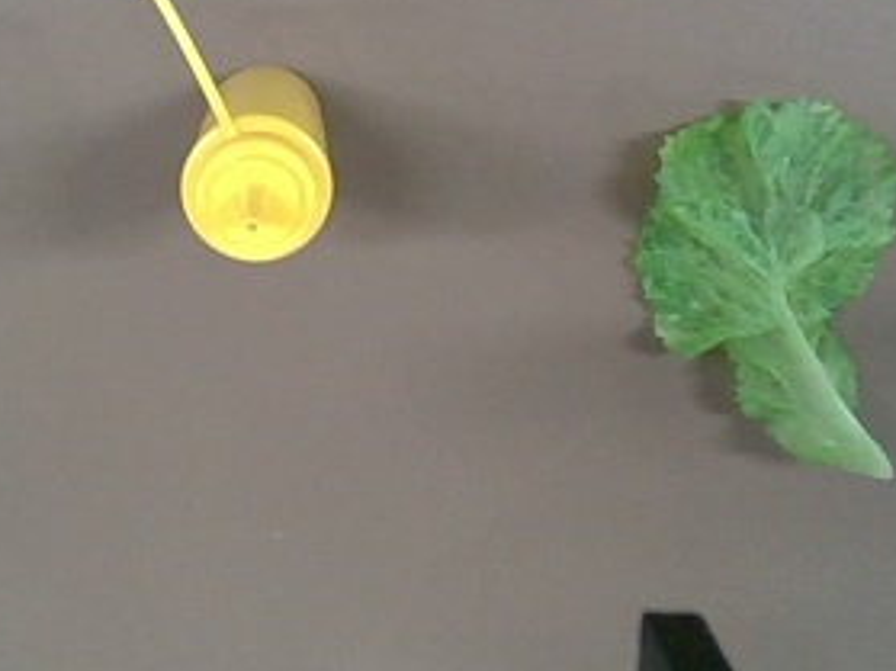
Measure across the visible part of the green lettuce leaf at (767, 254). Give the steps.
Physical size ≈ 13.8 cm
Edge pixels: (762, 421), (773, 103)
Size in the image = √((773 - 762)² + (421 - 103)²) = 318 px
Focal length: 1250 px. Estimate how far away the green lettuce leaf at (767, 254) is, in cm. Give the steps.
Depth = focal length · physical size / size in the image = 1250 · 13.8 / 318 = 54.2 cm
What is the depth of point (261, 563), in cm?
57.6
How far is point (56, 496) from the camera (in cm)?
56.6
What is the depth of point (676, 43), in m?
0.529
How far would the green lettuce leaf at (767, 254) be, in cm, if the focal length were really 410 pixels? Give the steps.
Depth = focal length · physical size / size in the image = 410 · 13.8 / 318 = 17.8 cm
